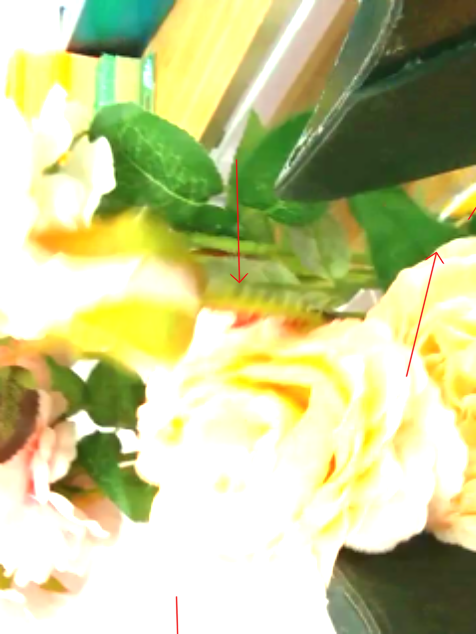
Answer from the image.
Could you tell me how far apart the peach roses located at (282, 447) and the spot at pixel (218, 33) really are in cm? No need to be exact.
19 centimetres
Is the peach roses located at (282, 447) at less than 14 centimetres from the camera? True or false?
true
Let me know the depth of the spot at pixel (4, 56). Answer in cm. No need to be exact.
39 centimetres
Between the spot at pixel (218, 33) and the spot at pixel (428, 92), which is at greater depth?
the spot at pixel (218, 33)
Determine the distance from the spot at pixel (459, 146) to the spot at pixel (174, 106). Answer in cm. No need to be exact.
18 centimetres
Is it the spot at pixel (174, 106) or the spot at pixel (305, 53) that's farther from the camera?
the spot at pixel (305, 53)
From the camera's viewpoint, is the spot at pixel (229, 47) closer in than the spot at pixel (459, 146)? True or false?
false
